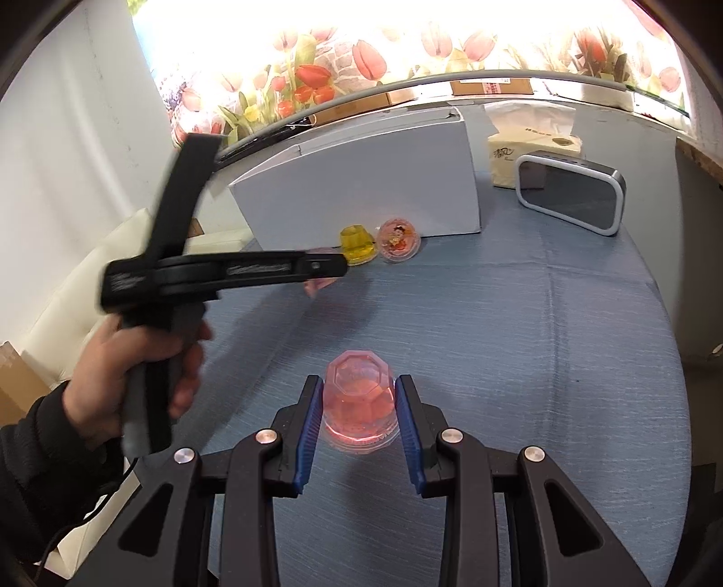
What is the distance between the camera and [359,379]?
0.12 meters

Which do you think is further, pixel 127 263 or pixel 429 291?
pixel 429 291

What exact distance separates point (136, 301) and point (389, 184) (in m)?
0.24

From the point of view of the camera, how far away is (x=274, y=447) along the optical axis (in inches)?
2.82

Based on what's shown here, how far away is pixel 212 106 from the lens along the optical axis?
0.54m

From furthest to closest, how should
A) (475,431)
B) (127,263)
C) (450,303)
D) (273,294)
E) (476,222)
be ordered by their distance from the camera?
(273,294), (476,222), (450,303), (475,431), (127,263)

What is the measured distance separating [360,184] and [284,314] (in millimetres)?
152

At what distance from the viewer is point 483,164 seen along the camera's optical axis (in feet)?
1.52

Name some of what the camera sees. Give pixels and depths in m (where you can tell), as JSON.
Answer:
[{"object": "grey-framed speaker", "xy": [572, 192], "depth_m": 0.210}, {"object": "tissue pack", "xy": [529, 149]}, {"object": "yellow cup", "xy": [357, 246], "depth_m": 0.288}, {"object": "table", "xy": [497, 339], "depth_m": 0.172}, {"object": "white box", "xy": [362, 185], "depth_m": 0.264}]

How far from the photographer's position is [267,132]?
0.56m

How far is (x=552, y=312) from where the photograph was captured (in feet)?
0.55

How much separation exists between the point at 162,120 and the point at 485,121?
3.615 feet

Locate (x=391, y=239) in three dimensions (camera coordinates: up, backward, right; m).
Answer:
(0.070, -0.262, 0.034)

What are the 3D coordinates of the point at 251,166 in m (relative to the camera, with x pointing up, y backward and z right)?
(0.449, -0.734, -0.326)

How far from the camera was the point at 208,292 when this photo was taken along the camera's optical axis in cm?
13.2

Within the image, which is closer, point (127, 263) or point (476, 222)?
point (127, 263)

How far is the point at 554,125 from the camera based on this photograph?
23.4 centimetres

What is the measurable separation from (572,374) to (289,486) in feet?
0.55
